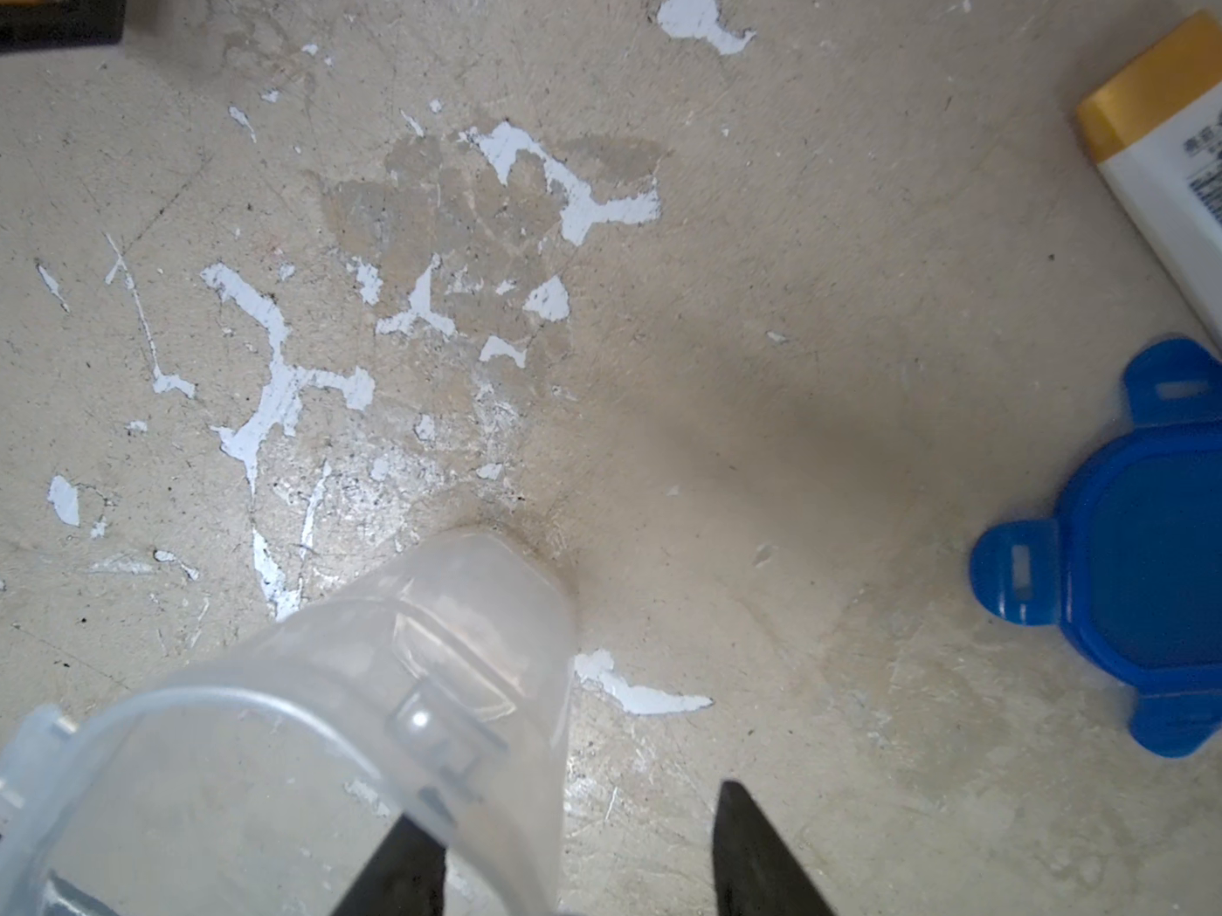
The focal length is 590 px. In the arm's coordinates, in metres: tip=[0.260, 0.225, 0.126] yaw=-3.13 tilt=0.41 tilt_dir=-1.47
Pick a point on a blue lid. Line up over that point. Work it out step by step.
Blue lid: at (1193, 553)
Going straight down, the gripper lands at: (591, 615)
Gap right in the image ≈ 0.197 m
Gap up in the image ≈ 0.024 m
Image right, in the arm's axes = (cos(yaw), sin(yaw)) = (cos(-3.13), sin(-3.13)) = (-1.000, -0.012)
Image up, in the arm's axes = (-sin(yaw), cos(yaw)) = (0.012, -1.000)
Move = gap right × image right + gap up × image up = 0.197 × (-1.000, -0.012) + 0.024 × (0.012, -1.000) = (-0.197, -0.026) m
New position = tip + move = (0.260, 0.225) + (-0.197, -0.026) = (0.063, 0.199) m
Distance to move = √((-0.197)² + (-0.026)²) = 0.199 m
Lined up to begin with (within 0.02 m)? 0.199 ≥ 0.02, so no
